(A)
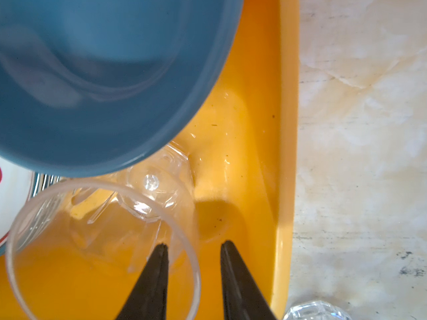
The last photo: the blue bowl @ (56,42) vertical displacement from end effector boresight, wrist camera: up by 7.4 cm
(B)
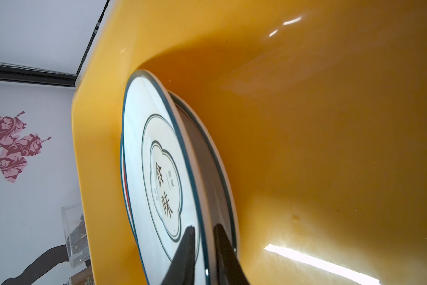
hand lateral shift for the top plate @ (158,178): left by 4.1 cm
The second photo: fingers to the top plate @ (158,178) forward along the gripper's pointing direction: 6.2 cm
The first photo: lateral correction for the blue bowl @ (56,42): left
